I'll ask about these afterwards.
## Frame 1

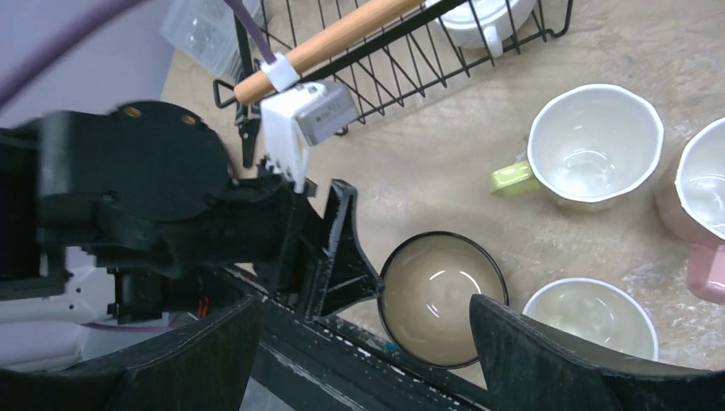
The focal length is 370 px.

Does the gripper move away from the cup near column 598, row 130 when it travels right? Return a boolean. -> False
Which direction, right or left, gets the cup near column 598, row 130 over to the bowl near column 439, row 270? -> left
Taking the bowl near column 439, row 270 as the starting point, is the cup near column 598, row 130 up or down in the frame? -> up
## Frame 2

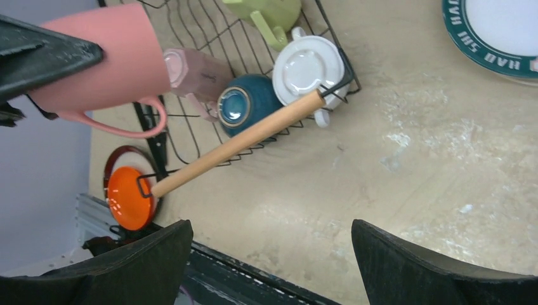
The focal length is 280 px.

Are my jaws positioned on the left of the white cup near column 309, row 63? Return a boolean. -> True
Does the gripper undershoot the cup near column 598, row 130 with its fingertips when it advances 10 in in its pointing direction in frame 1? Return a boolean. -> False
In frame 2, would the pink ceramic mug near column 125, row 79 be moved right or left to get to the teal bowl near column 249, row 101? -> right
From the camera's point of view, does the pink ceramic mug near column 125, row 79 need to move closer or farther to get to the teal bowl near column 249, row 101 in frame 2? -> farther
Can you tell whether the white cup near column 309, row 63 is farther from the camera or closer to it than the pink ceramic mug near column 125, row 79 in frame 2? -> farther
